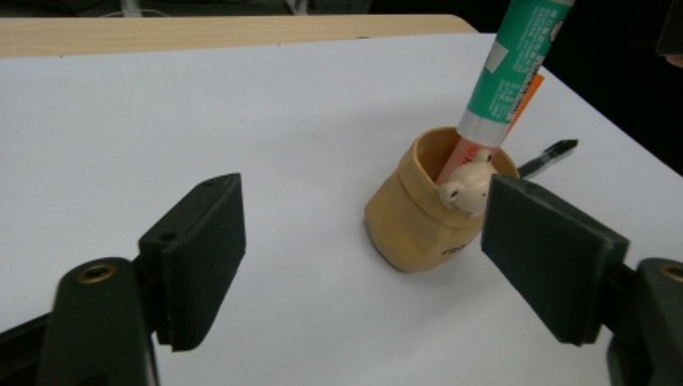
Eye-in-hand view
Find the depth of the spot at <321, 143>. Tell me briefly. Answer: Estimated at 309 mm.
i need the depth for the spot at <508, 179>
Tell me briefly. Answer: Estimated at 98 mm.
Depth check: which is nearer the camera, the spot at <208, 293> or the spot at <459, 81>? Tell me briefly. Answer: The spot at <208, 293> is closer.
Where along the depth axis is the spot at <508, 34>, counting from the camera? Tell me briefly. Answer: 165 mm from the camera.
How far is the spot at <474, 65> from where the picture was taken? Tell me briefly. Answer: Somewhere near 475 mm.
